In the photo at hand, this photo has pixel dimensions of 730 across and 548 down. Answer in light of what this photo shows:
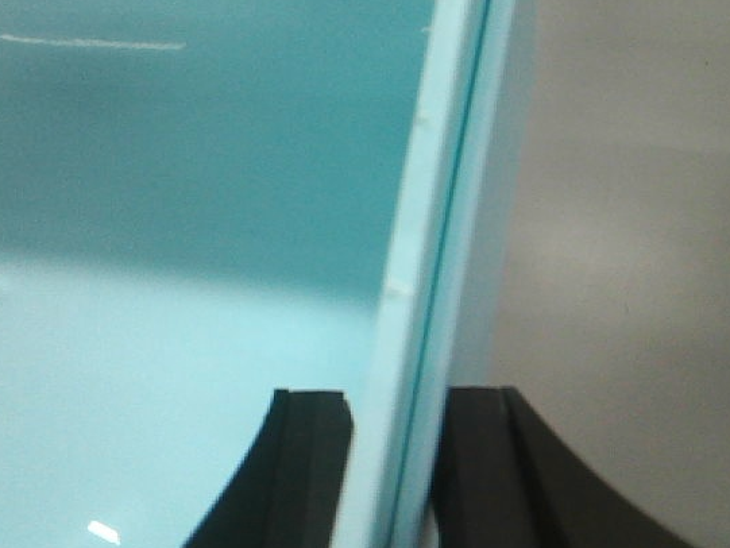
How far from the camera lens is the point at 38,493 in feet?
0.733

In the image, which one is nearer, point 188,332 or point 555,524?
point 555,524

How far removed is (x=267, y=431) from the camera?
97 millimetres

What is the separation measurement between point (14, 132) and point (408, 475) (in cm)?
21.0

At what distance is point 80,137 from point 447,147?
6.71 inches

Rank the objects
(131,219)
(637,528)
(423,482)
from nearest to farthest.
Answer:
(637,528), (423,482), (131,219)

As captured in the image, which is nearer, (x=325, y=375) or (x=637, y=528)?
(x=637, y=528)

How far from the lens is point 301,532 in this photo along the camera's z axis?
0.078 m

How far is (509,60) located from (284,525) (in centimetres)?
8.3

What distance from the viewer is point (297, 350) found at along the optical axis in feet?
0.741

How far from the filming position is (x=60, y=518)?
0.730 ft

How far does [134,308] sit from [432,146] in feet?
0.508

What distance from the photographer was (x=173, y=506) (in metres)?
0.224

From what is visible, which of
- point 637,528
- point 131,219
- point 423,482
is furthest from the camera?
point 131,219

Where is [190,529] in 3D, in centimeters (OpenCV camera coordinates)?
(-5.6, 8.2, 22.2)

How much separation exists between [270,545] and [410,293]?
37 millimetres

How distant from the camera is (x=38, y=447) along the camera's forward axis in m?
0.224

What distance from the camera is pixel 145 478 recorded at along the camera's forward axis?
0.223 m

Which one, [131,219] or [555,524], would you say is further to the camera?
[131,219]

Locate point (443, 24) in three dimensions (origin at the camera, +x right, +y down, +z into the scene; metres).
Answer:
(0.012, -0.038, 0.100)

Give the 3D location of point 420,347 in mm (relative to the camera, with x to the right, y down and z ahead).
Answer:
(8, 11, 96)

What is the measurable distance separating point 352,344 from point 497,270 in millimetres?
320

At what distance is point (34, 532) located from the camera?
0.731 feet
